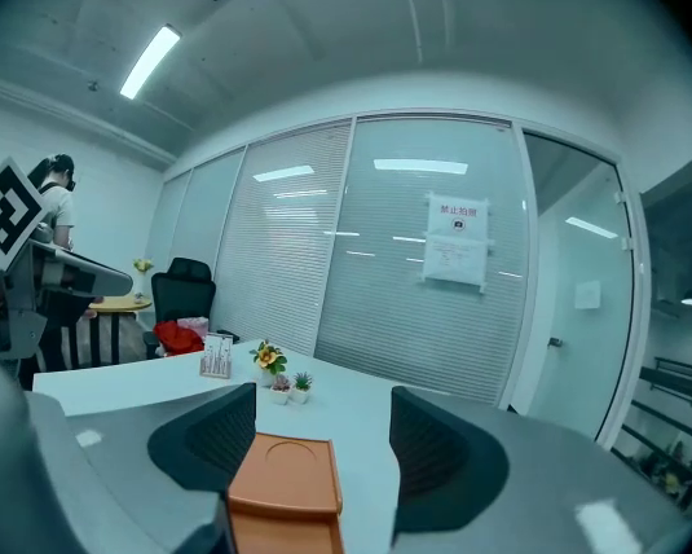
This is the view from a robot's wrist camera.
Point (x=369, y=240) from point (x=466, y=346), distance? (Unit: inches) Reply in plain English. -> The straight-line distance between point (x=369, y=240) and point (x=466, y=346) is 29.2 in.
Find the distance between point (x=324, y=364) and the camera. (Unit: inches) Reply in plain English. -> From where the picture was taken, point (x=324, y=364) is about 32.8 in away.
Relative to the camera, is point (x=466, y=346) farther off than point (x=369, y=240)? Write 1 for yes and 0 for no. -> 0
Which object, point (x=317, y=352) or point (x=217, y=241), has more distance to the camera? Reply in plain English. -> Of point (x=317, y=352) and point (x=217, y=241), the one farther from the camera is point (x=217, y=241).
